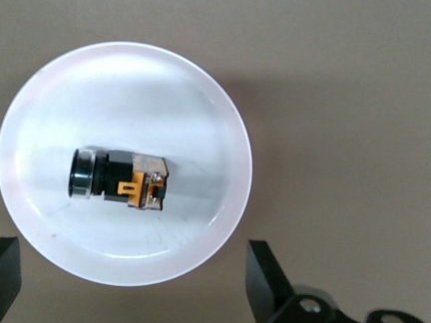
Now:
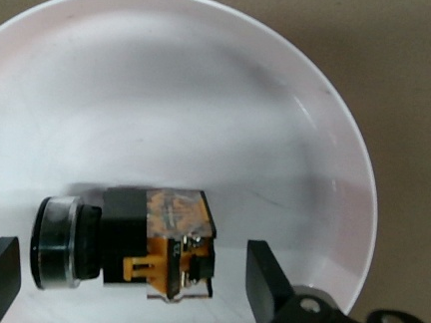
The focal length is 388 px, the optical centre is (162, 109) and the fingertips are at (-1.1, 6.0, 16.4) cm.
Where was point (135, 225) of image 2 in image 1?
[127, 165]
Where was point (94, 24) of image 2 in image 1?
[116, 58]
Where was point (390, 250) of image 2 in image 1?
[263, 203]
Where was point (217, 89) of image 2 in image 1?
[179, 102]
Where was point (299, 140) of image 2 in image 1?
[218, 135]
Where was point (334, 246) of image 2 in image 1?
[230, 194]
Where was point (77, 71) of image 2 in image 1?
[102, 82]
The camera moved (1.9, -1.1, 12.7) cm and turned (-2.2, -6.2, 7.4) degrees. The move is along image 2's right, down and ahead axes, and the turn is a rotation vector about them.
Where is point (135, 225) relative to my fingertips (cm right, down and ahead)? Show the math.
Same point in image 1: (127, 165)
Lens distortion: small
Corrected for the turn = (127, 165) rotated by (2.2, 6.2, -7.4) degrees = (176, 151)
Parallax in y = 151 - 225 = -74 px
Pixels from centre = 151 - 109 = 42 px
Depth = (focal length * move down - pixels from centre * move ahead) / parallax = (388 * (-1.1) - 42 * 12.7) / (-74) = (-426.8 - 533.4) / (-74) = -960.2 / (-74) = 13.0 cm
Right of the camera = (x - centre x) * depth / focal length = (135 - 162) * 13.0 / 388 = -0.9 cm
Down from the camera = (y - centre y) * depth / focal length = (225 - 109) * 13.0 / 388 = 3.9 cm
Offset = (right, down, depth) - fingertips = (-0.9, 3.9, 13.0) - (-1.1, 6.0, 16.4) = (0.2, -2.1, -3.4) cm
Between the fingers? no
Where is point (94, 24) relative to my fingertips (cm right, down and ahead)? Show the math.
Same point in image 1: (116, 58)
Lens distortion: small
Corrected for the turn = (116, 58) rotated by (2.2, 6.2, -7.4) degrees = (151, 47)
Parallax in x = 151 - 94 = 57 px
Pixels from centre = 151 - 162 = -11 px
Depth = (focal length * move right - pixels from centre * move ahead) / parallax = (388 * 1.9 - (-11) * 12.7) / 57 = (737.2 - (-139.7)) / 57 = 876.9 / 57 = 15.4 cm
Right of the camera = (x - centre x) * depth / focal length = (94 - 162) * 15.4 / 388 = -2.7 cm
Down from the camera = (y - centre y) * depth / focal length = (24 - 109) * 15.4 / 388 = -3.4 cm
Offset = (right, down, depth) - fingertips = (-2.7, -3.4, 15.4) - (-1.1, 6.0, 16.4) = (-1.6, -9.4, -1.0) cm
Between the fingers? no
